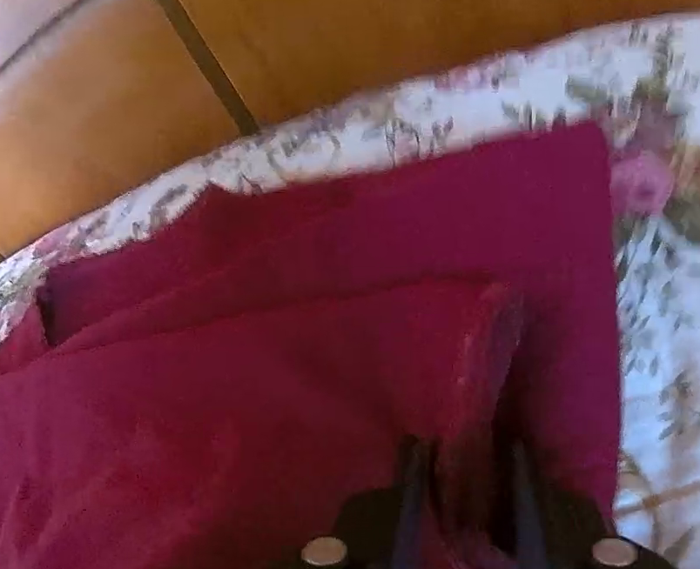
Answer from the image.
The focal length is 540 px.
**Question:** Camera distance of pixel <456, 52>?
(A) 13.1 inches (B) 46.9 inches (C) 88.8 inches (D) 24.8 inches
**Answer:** (A) 13.1 inches

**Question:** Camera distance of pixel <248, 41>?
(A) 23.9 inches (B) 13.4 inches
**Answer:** (B) 13.4 inches

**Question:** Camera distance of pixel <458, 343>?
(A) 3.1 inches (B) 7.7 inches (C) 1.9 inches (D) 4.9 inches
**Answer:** (D) 4.9 inches

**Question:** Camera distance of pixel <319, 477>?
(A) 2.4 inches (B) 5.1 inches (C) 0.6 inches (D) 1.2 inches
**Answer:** (B) 5.1 inches

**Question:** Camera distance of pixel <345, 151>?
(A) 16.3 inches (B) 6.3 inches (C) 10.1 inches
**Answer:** (C) 10.1 inches

